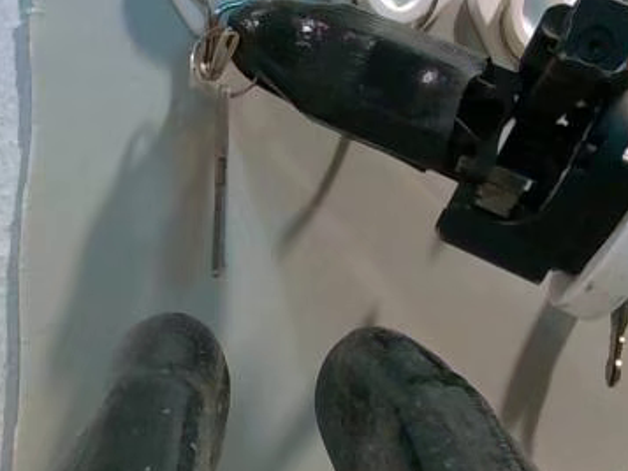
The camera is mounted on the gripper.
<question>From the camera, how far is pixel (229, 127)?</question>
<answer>~22.6 centimeters</answer>
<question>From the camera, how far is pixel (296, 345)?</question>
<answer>~25.3 centimeters</answer>
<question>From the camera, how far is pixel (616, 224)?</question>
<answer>~16.3 centimeters</answer>
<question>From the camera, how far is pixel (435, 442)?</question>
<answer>~7.0 centimeters</answer>
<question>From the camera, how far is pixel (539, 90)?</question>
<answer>~16.2 centimeters</answer>
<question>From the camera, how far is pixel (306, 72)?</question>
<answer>~18.5 centimeters</answer>
